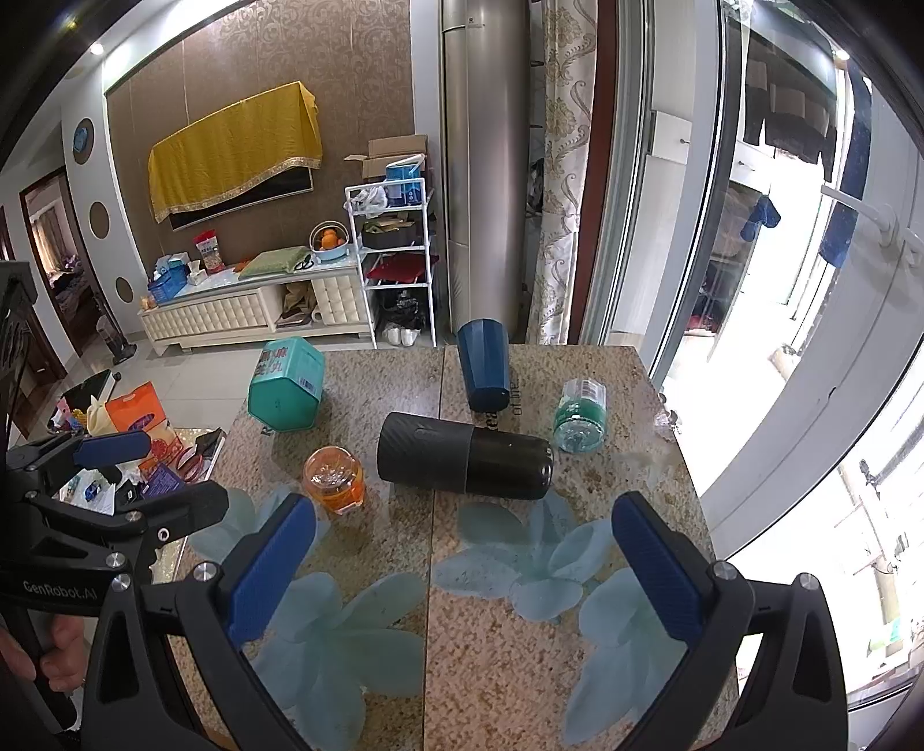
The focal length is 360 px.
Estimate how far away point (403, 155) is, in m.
1.245
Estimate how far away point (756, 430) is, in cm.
51.0
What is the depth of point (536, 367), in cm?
53.7
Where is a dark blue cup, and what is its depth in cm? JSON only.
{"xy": [483, 337], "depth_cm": 47.8}
